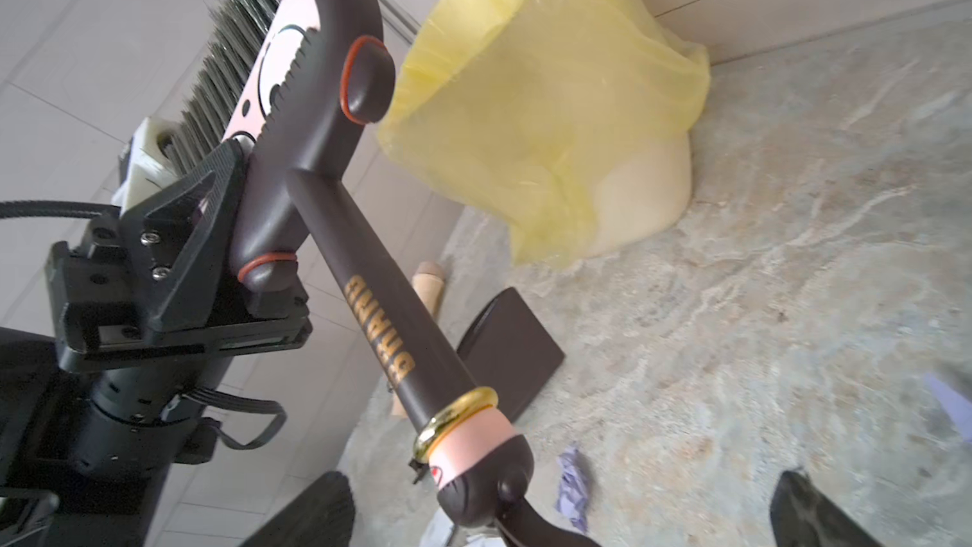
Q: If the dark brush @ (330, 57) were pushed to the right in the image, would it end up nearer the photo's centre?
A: yes
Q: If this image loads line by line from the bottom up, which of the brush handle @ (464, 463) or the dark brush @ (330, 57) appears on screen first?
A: the brush handle
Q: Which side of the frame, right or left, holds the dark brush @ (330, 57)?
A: left
